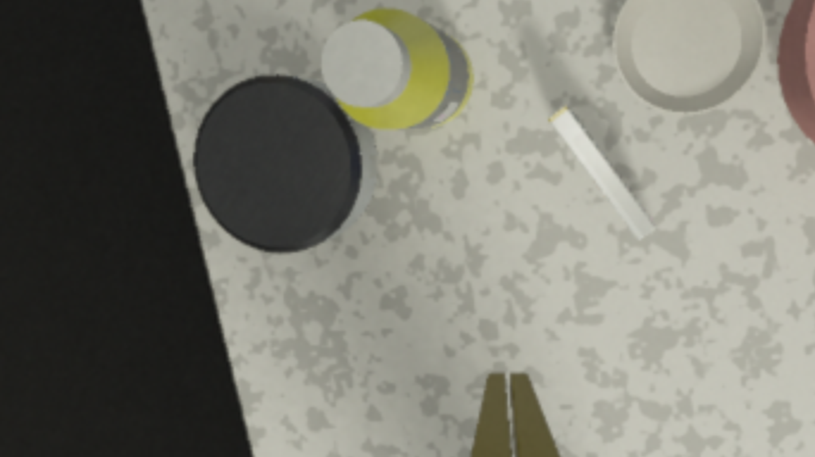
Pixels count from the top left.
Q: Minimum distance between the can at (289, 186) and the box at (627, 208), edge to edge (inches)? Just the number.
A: 3
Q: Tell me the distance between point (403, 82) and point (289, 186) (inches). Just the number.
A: 4
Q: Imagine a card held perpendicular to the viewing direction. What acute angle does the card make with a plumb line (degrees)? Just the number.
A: 74
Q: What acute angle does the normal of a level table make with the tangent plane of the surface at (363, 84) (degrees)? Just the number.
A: 90
